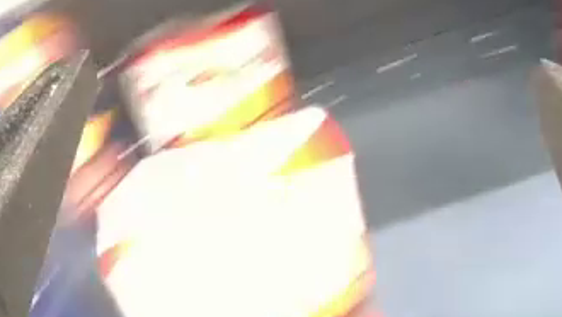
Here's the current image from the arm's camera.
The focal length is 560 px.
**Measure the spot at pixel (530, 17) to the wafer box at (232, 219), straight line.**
13.7 inches

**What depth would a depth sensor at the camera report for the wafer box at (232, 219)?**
Its depth is about 4.9 inches.

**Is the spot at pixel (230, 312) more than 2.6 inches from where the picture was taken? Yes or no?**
yes

